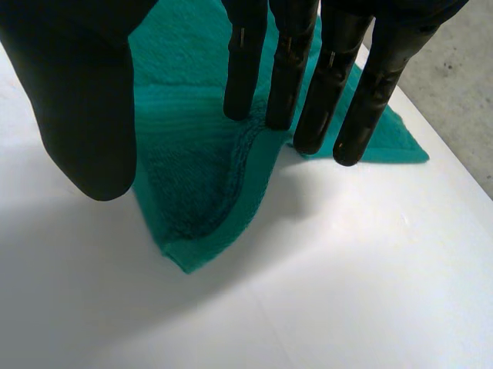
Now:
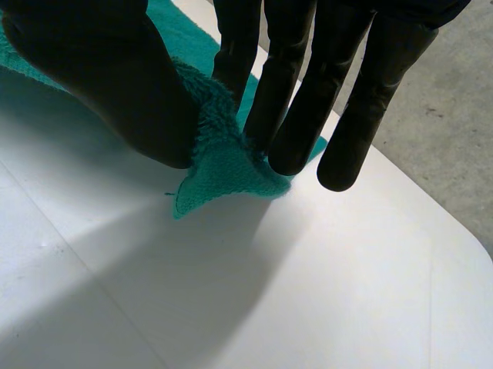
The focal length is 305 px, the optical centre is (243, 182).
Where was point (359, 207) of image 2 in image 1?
[460, 235]
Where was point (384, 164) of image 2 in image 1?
[483, 199]
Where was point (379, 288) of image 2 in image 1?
[480, 330]
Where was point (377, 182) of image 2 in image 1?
[477, 216]
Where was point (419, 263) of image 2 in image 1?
out of view
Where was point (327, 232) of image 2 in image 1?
[428, 251]
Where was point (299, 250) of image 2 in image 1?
[401, 259]
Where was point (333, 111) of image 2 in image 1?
[435, 130]
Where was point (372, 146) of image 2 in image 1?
[472, 177]
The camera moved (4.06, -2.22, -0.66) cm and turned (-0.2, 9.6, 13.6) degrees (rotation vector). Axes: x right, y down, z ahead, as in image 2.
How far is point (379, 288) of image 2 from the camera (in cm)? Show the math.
Match in image 1: (480, 330)
Lens distortion: small
With the camera's turn undone = (480, 330) rotated by (0.2, -9.6, -13.6) degrees = (431, 265)
Parallax in x = 431 − 379 = 52 px
Pixels from centre = 431 − 243 = 188 px
Depth = (focal length × move right − pixels from centre × move ahead) / parallax = (305 × 4.06 − 188 × (-0.66)) / 52 = (1238.3 − (-124.08)) / 52 = 1362.38 / 52 = 26.2 cm
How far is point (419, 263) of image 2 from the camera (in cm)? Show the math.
Match in image 1: out of view, so can't triangulate
Depth ≈ 33.2 cm
